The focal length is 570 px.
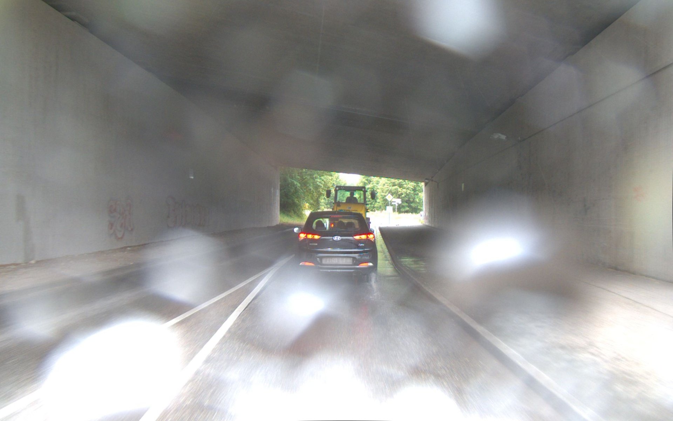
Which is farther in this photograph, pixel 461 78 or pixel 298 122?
pixel 298 122

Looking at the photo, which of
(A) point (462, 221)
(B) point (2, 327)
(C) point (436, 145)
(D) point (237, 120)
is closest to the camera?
(B) point (2, 327)

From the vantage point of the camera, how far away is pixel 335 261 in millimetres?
11004

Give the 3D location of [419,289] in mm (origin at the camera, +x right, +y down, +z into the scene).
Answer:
(1495, 1505, 10866)

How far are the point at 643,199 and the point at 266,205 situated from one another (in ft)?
115

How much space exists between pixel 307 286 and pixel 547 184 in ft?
34.8

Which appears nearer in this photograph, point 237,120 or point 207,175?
point 207,175

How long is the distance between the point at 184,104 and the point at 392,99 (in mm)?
9248

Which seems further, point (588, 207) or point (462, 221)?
point (462, 221)

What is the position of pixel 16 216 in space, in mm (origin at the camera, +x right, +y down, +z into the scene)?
(-7591, 212, 13192)

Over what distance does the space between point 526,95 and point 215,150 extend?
53.6ft

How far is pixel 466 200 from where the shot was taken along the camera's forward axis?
111ft

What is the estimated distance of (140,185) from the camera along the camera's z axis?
20.4m

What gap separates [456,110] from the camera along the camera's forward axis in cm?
2703

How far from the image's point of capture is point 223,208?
31.8m

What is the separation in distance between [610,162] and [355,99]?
46.0ft

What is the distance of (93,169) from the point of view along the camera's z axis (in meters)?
16.9

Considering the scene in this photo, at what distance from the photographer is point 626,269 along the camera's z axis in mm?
12678

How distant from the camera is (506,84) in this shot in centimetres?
2170

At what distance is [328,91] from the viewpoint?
969 inches

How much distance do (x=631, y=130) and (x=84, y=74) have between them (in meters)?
14.5

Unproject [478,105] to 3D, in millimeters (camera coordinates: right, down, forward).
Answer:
(6192, -4369, 25595)

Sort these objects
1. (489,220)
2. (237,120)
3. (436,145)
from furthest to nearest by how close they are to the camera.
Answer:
1. (436,145)
2. (237,120)
3. (489,220)
